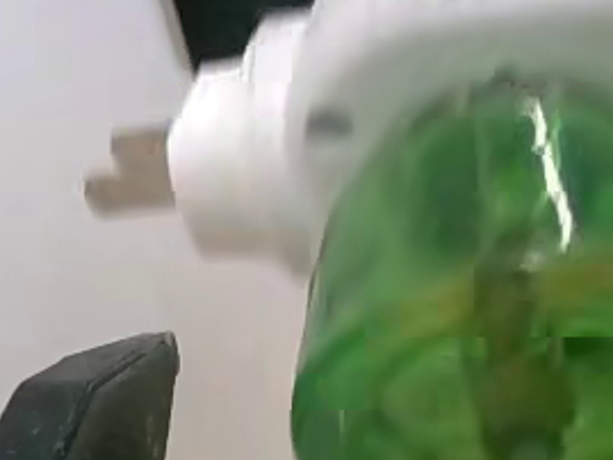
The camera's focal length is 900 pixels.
What's the distance to the bottle seen at 548,347 from the camera position, in m? A rough figure will do. Return JSON.
Answer: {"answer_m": 0.07}
Work out how far point 466,281 is from the camera's viewpoint. Report lengths in m. A rough figure will do. Return JSON.
Answer: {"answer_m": 0.07}
Checking: how far is point 468,388 from my camera right now, in m? A rough figure will do. Return JSON.
Answer: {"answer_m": 0.08}
If I'm looking through this camera, how far away is point 176,144, in m? A rough figure will do. Return JSON.
Answer: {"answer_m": 0.13}
From this vantage point, how far off is point 370,319, in m? A rough figure will do. Return JSON.
Answer: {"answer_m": 0.08}
